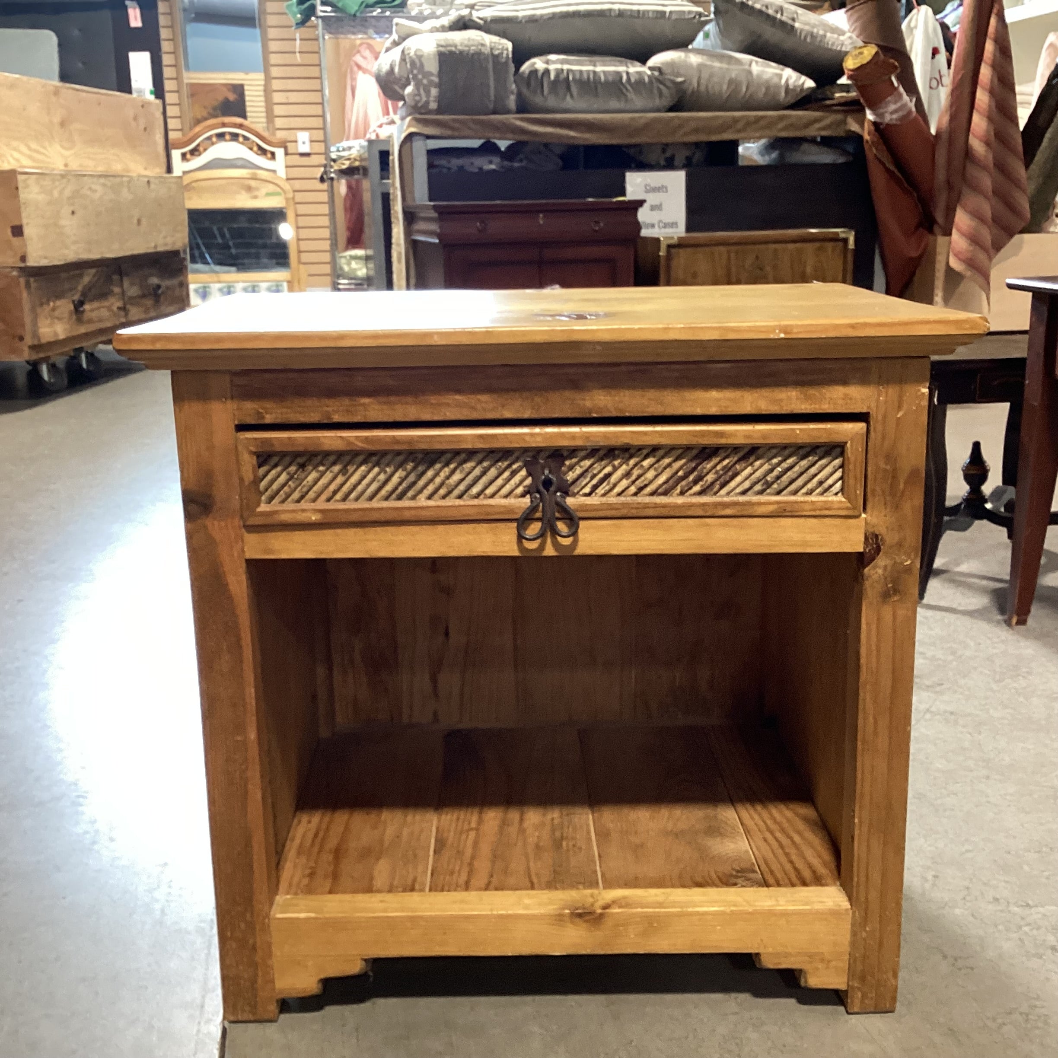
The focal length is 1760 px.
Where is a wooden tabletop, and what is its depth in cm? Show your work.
Pixel: (546, 328)
Opposite edges: (114, 341), (984, 322)
Size in pixels = √((984 − 114)² + (341 − 322)²) = 870 px
True size ≈ 66.3 cm
Distance from the camera = focal length × true size ÷ size in pixels = 1760 × 66.3 ÷ 870 = 134.1 cm
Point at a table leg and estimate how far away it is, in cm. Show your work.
Pixel: (884, 689)
Opposite edges: (868, 1011), (905, 361)
Size in pixels = √((905 − 868)² + (1011 − 361)²) = 651 px
True size ≈ 51.9 cm
Distance from the camera = focal length × true size ÷ size in pixels = 1760 × 51.9 ÷ 651 = 140.3 cm
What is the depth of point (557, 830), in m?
1.528
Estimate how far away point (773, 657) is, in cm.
164.8
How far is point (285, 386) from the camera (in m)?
1.358
